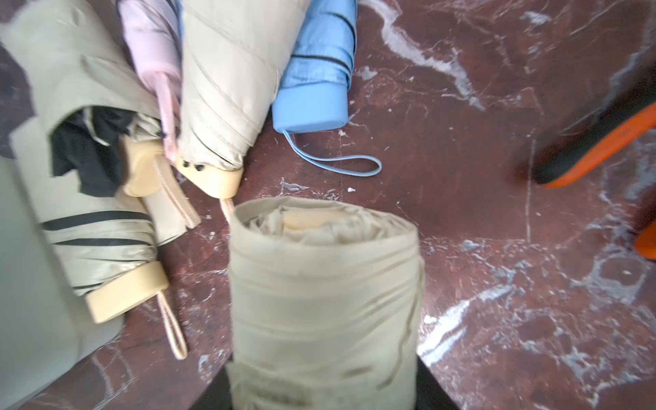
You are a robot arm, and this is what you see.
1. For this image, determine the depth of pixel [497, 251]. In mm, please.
Approx. 152 millimetres
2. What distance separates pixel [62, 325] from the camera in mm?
Approx. 172 millimetres
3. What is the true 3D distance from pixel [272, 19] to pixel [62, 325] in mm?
Approx. 249 millimetres
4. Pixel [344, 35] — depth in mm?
Approx. 143 millimetres
